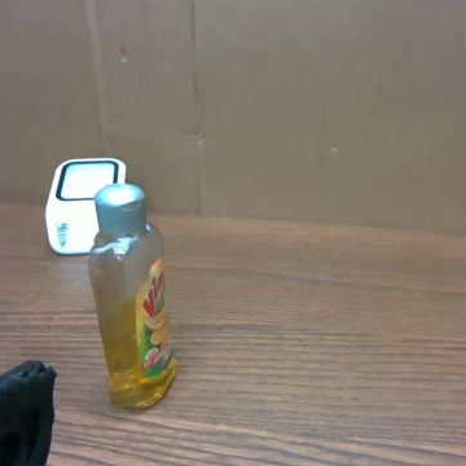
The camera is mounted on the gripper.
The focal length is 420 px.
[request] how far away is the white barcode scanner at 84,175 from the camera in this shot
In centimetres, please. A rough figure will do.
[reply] 55 centimetres
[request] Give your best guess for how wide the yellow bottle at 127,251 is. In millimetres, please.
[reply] 47 millimetres
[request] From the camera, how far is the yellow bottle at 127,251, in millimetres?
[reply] 271 millimetres
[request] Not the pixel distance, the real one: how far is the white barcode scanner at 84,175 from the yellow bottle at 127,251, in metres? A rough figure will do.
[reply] 0.33 metres
